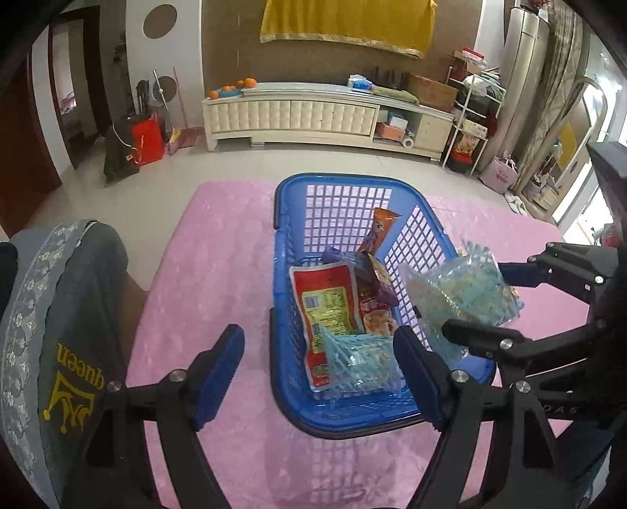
Okay, how far behind the point at (x=226, y=355) does the point at (x=382, y=455) sit?
Answer:
3.6 inches.
How far is the point at (x=453, y=97) from where the picture was taken?
Answer:
43.6 inches.
Which object has the greater depth, the point at (x=325, y=266) or the point at (x=461, y=146)?
Answer:
The point at (x=461, y=146).
The point at (x=345, y=267) is it farther from camera than the point at (x=150, y=172)?
Answer:
No.
